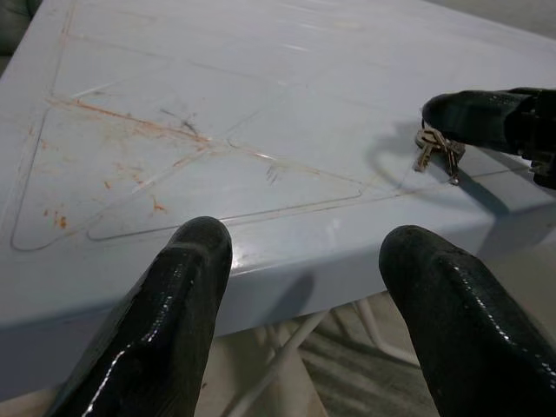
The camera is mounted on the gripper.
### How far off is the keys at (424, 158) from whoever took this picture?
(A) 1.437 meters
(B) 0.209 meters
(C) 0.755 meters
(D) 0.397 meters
B

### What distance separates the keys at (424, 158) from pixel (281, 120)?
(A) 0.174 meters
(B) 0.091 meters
B

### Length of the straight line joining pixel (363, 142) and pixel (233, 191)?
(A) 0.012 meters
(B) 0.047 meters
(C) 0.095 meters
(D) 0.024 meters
C

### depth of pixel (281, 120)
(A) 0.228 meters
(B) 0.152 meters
A

